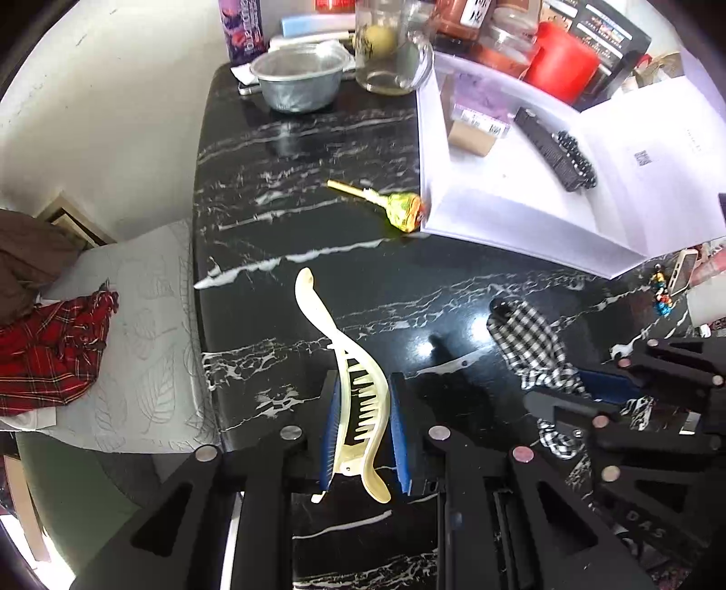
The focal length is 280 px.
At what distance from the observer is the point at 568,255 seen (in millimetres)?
189

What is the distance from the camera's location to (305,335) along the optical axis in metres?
0.17

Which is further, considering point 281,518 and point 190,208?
point 190,208

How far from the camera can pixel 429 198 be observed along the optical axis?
0.19 meters

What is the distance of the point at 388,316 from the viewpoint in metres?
0.18

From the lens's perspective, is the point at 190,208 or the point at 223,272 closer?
the point at 223,272

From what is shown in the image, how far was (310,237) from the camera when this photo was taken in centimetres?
19.0

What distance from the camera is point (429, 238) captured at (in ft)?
0.65

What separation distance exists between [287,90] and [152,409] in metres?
0.54

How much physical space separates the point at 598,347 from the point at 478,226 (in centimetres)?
16.5

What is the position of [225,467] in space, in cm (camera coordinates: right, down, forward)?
(-4.1, 4.8, 6.6)

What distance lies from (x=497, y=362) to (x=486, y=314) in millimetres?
35

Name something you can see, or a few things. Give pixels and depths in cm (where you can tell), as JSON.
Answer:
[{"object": "foil bowl", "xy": [294, 84], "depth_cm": 18.0}, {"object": "red container", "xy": [563, 61]}, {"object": "open white box", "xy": [522, 213], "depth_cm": 15.5}, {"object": "cream banana hair clip", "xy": [349, 377], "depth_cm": 12.1}, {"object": "black marble table", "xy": [317, 150], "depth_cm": 21.4}, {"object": "wrapped lollipop", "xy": [399, 211], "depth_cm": 17.8}]

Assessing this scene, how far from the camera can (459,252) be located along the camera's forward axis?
0.20 m

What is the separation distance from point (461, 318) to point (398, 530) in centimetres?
15.3

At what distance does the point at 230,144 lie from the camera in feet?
0.70

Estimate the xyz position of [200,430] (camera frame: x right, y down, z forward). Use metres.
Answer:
(-0.285, 0.218, 0.397)

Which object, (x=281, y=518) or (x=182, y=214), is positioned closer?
(x=281, y=518)
